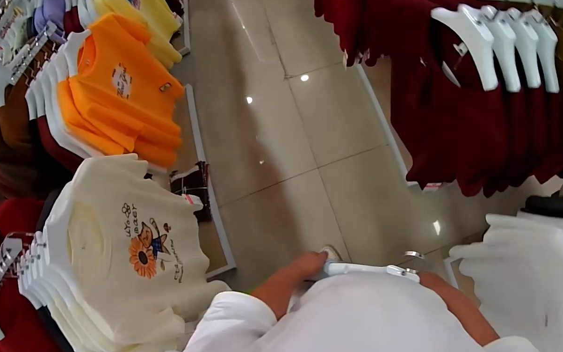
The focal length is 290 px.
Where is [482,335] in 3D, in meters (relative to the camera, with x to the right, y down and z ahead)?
(0.312, 0.248, 0.320)

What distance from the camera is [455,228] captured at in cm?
116.6

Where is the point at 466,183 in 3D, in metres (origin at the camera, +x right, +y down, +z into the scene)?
(0.375, 0.002, 0.504)

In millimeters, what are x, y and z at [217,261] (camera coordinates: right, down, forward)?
(-321, 392, 1315)

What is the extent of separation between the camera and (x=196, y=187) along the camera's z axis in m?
1.44

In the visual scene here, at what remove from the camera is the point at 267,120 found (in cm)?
155.2

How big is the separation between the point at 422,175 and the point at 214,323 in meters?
0.66

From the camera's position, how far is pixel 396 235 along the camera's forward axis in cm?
128.6

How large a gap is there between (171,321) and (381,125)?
125.1 cm

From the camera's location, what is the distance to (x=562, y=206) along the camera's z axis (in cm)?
32.0

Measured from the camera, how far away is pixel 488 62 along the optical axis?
328 millimetres

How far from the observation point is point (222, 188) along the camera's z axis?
145.5cm

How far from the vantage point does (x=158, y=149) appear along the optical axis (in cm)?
94.8

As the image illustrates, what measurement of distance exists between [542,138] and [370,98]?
1.09 meters

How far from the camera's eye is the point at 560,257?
271 mm
